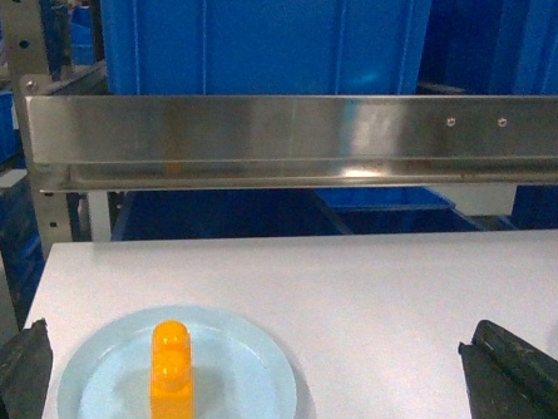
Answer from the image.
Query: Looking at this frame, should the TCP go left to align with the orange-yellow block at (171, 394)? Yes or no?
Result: yes
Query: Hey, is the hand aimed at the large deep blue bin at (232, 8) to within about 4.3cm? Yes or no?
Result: yes
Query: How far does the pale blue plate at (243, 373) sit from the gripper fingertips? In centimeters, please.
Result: 34cm
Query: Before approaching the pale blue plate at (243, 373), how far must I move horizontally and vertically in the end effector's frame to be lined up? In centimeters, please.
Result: right 2cm / down 24cm
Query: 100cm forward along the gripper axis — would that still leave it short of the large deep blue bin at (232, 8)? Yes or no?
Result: no
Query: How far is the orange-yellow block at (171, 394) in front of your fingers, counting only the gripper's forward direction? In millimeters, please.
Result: 176mm
